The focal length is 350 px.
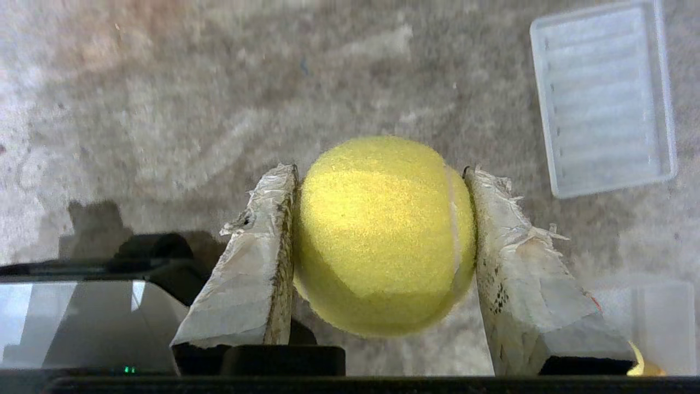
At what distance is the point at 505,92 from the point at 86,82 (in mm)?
682

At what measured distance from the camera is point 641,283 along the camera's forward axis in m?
0.548

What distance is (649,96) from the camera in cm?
51.8

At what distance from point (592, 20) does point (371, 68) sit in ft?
1.089

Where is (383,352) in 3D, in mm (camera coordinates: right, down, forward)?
(54, 255, 594)

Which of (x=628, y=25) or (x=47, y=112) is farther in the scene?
(x=47, y=112)

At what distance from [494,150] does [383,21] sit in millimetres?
262

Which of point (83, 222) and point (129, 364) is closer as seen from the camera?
point (129, 364)

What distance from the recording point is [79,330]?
1.145 feet

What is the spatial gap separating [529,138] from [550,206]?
11.2 cm

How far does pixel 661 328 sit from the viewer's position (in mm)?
553

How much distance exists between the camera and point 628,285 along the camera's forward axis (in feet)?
1.805

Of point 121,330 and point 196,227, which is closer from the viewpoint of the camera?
point 121,330

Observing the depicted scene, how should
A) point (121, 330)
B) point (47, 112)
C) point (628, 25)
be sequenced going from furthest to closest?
point (47, 112) > point (628, 25) > point (121, 330)

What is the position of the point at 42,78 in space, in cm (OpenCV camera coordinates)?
(-52.0, -20.7, 58.6)

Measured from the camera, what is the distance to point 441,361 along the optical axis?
58.8 centimetres

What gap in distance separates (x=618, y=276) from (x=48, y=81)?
0.986 metres

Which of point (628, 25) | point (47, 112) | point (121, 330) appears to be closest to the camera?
point (121, 330)

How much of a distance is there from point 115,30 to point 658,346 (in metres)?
1.012

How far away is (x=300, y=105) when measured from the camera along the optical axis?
0.559m

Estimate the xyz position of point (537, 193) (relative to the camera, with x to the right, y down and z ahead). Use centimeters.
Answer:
(29.2, -1.1, 54.8)

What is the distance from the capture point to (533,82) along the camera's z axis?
1.740 feet

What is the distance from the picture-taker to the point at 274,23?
1.797 feet
